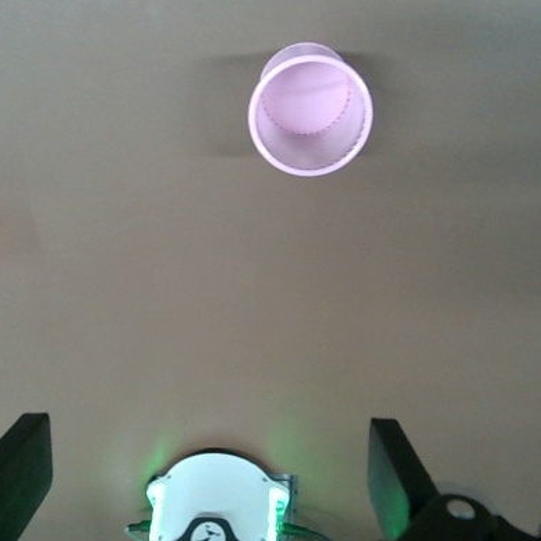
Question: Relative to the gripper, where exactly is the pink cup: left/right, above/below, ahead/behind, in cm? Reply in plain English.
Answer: I'd say 6.9 centimetres right, 16.0 centimetres up and 33.3 centimetres forward.

